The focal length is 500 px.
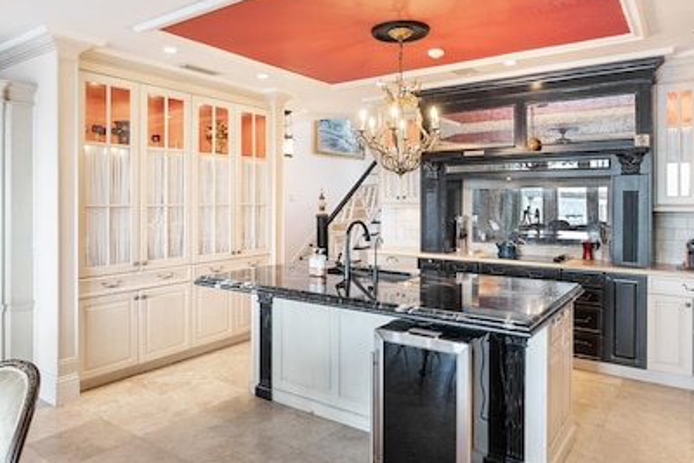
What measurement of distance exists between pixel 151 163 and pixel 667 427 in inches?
177

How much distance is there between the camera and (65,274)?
3.80 m

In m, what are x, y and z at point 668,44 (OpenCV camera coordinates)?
(2.50, -1.46, 3.83)

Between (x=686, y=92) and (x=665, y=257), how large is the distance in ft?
4.87

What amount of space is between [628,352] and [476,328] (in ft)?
8.38

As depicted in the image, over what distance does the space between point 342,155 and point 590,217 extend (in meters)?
5.26

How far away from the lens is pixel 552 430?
2.80 metres

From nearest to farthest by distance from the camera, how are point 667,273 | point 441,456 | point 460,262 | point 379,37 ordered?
point 441,456 < point 379,37 < point 667,273 < point 460,262

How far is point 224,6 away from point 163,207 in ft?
7.06

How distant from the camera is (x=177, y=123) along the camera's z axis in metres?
4.64

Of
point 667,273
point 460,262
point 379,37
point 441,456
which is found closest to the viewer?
point 441,456

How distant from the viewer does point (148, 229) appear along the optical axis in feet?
14.6

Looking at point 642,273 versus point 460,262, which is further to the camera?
point 460,262

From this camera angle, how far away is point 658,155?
4417 millimetres

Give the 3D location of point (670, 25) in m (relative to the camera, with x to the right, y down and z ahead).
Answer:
(2.25, -1.44, 3.43)

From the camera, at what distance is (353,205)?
7.48 m

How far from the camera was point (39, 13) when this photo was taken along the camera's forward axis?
3163 millimetres

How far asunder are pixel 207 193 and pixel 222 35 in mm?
1791

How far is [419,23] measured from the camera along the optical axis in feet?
10.7

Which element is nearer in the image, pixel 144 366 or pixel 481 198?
pixel 144 366

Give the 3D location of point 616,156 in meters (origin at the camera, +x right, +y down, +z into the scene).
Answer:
(2.39, -0.67, 4.41)

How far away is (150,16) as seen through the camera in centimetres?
325

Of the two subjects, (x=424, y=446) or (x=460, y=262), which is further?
(x=460, y=262)
